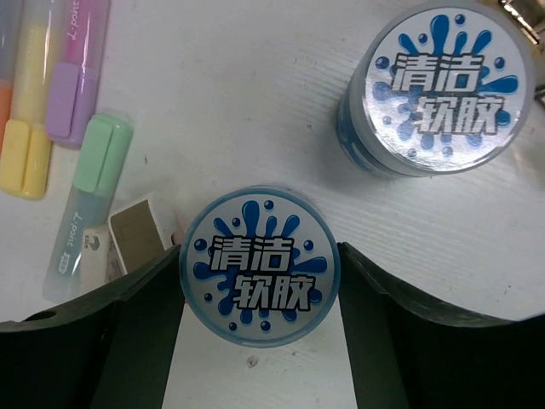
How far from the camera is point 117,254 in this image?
0.576ft

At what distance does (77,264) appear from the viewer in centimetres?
19.9

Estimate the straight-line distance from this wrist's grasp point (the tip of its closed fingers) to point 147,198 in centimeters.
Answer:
7.2

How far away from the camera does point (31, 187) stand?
19.8cm

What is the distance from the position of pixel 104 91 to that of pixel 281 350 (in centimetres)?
19.1

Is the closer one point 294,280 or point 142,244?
point 294,280

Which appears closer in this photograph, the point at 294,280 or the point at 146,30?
the point at 294,280

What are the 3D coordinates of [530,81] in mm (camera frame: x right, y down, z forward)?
(94, -46, 122)

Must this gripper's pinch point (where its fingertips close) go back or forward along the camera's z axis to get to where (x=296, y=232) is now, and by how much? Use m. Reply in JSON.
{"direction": "back", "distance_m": 0.019}

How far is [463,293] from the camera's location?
197 millimetres

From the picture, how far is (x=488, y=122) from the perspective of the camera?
0.403 feet

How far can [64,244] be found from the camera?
0.20 meters

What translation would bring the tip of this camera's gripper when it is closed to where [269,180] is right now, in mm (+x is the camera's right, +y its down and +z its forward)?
(2, -35, 50)

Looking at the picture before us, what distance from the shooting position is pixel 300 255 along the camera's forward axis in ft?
0.43

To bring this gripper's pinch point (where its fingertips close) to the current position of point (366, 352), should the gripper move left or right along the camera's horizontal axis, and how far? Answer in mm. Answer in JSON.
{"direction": "right", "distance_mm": 32}

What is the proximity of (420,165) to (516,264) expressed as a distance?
0.12 metres

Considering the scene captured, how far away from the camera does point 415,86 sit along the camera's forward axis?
0.12m

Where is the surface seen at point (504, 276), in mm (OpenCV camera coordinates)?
(135, 41, 195)

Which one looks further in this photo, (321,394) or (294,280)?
(321,394)

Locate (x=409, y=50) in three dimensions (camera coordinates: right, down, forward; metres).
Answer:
(0.050, -0.058, 0.123)

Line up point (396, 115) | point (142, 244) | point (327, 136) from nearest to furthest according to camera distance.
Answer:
point (396, 115), point (142, 244), point (327, 136)

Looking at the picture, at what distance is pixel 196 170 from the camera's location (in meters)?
0.20

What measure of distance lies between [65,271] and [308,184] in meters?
0.15

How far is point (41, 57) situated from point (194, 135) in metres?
0.10

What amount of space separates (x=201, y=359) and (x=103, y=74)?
18.5 cm

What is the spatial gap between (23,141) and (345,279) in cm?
19.5

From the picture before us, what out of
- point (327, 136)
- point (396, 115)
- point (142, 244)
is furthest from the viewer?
point (327, 136)
